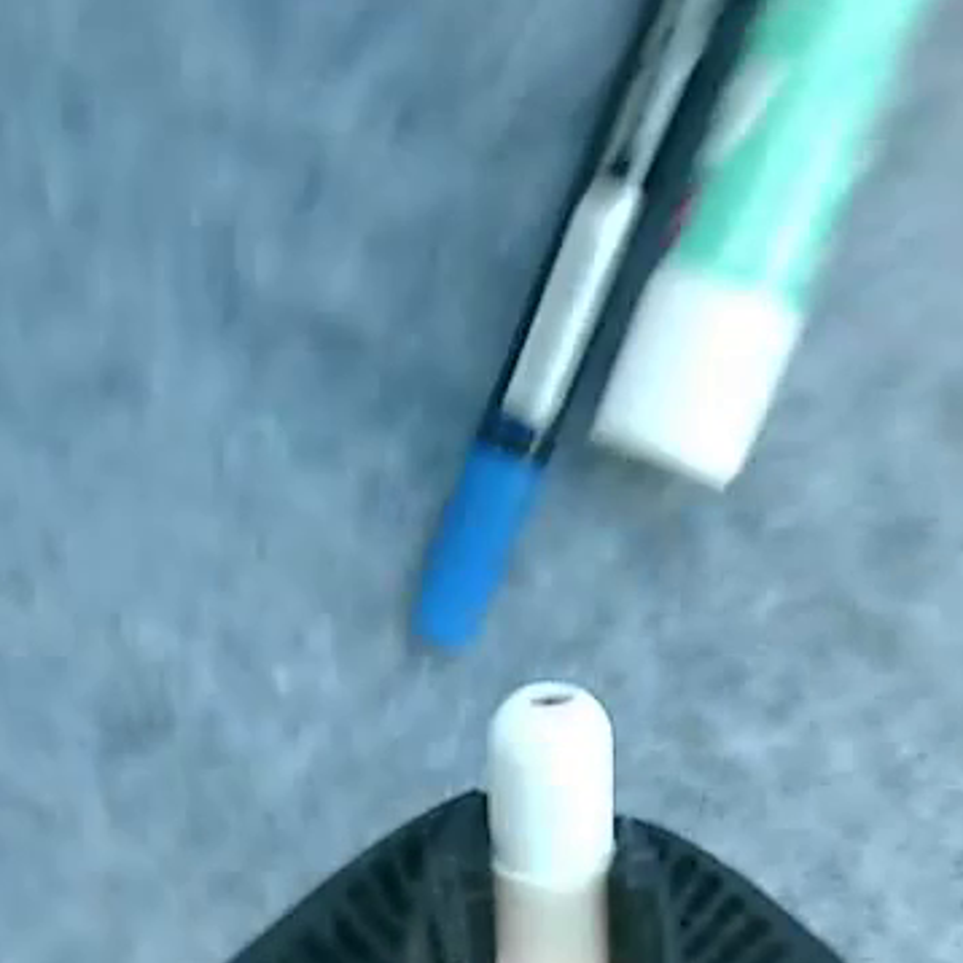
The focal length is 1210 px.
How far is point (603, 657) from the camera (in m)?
0.171
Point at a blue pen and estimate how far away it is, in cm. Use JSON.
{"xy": [490, 504], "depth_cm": 16.0}
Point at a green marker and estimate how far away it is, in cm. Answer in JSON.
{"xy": [716, 329], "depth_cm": 15.5}
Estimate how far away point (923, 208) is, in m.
0.167
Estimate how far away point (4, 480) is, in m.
0.163
